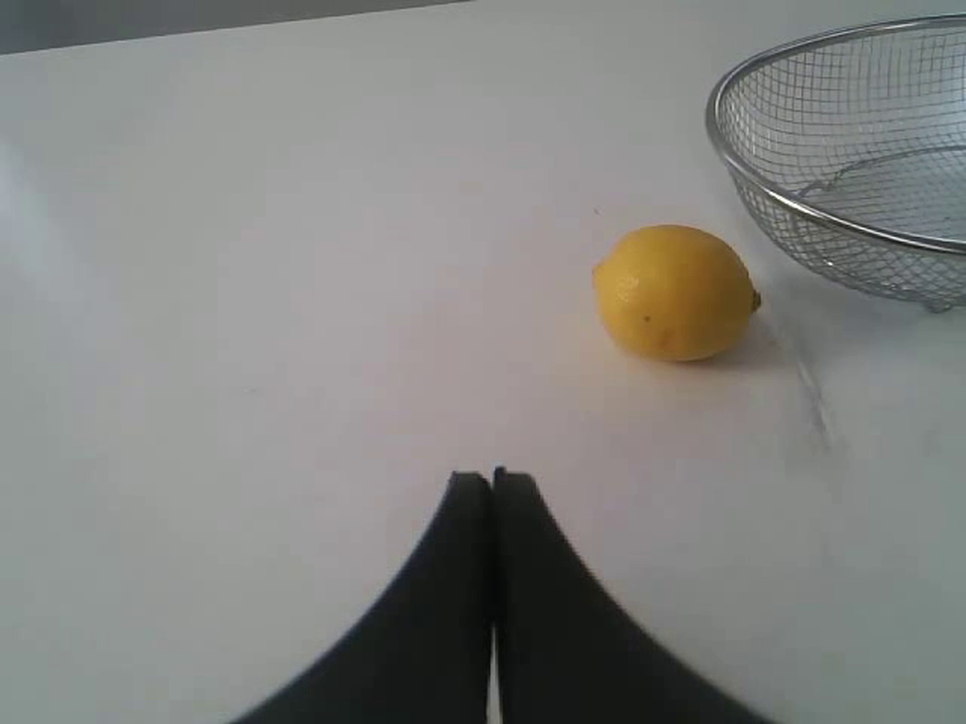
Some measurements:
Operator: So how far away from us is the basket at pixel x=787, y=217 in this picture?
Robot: 30.4 cm
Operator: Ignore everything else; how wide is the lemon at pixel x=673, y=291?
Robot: 6.3 cm
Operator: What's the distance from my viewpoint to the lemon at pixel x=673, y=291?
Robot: 27.9 cm
